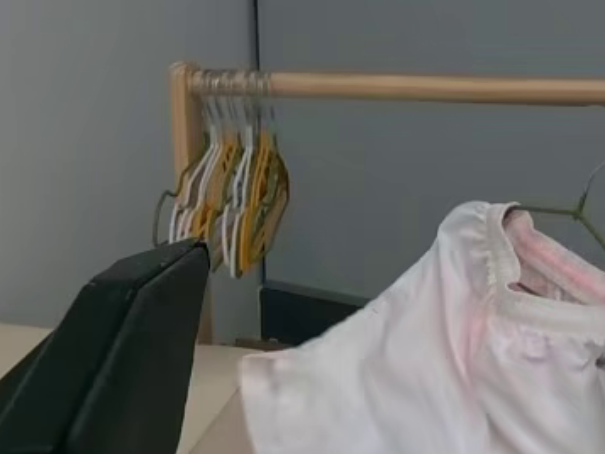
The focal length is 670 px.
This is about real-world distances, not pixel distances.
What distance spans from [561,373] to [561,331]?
0.105 ft

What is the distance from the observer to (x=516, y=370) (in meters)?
0.494

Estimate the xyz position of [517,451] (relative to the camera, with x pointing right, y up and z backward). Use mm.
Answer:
(158, -166, -479)

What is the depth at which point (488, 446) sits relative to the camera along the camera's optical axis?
491mm

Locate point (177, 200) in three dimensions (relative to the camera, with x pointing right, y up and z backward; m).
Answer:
(-0.131, 0.028, -0.724)

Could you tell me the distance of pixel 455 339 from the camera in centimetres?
50.5

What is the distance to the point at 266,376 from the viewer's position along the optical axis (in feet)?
1.815

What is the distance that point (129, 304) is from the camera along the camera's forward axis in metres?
0.078

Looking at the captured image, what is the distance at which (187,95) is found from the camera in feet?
2.565

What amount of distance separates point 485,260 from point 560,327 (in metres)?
0.077

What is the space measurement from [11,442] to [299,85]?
0.693 m

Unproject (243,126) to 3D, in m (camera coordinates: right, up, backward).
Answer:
(-0.067, 0.117, -0.784)

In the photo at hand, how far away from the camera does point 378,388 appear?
20.45 inches

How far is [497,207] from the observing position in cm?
54.9

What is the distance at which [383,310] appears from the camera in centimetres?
54.2

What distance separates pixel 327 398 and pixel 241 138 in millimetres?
362
